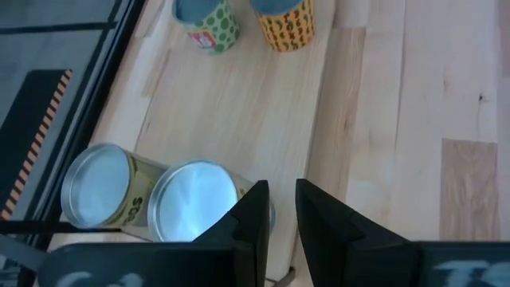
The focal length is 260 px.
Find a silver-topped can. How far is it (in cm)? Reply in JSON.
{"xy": [110, 178], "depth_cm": 20.2}
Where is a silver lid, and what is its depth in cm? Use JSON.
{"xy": [194, 198], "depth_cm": 17.6}
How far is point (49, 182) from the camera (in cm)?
39.3
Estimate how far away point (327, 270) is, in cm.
7.0
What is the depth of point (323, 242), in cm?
7.2
